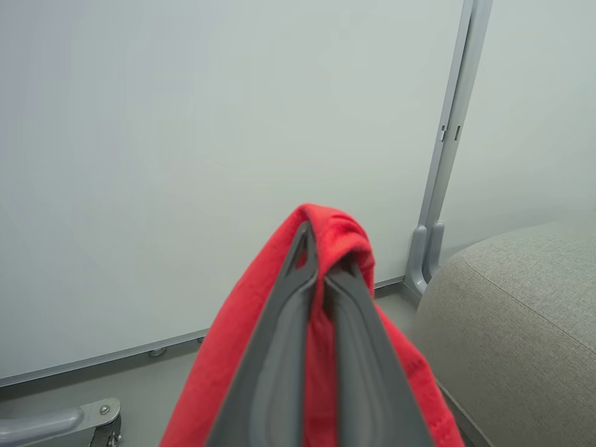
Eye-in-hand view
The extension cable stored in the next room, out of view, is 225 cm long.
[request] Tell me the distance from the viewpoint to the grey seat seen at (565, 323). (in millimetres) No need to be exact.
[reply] 360 millimetres.
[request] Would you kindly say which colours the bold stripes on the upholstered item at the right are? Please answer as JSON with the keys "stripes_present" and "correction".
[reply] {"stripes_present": false, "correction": "The upholstered item at the right has no bold stripes; it is plain grey."}
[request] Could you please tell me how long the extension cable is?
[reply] 225 cm
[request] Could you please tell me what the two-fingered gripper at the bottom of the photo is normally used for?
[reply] Grasping and holding objects
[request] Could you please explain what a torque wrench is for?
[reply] A torque wrench is used to tighten bolts or nuts to a specific torque.
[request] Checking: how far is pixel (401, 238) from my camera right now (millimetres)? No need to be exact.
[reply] 785 millimetres.
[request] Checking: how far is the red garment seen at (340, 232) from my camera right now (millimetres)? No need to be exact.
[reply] 90 millimetres.
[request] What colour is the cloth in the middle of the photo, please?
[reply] Red
